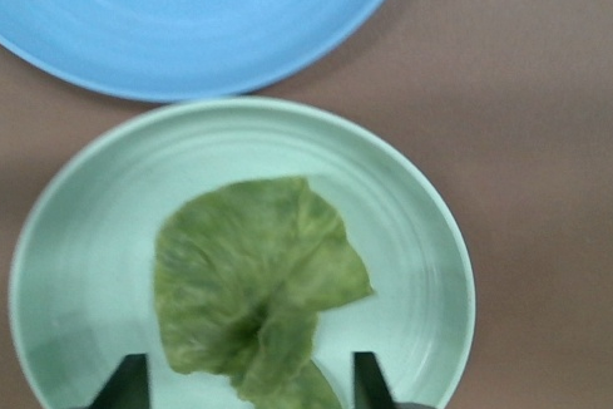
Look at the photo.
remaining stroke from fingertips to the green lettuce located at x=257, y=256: 4.5 cm
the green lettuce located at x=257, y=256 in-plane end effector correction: 0.0 cm to the right, 2.8 cm up
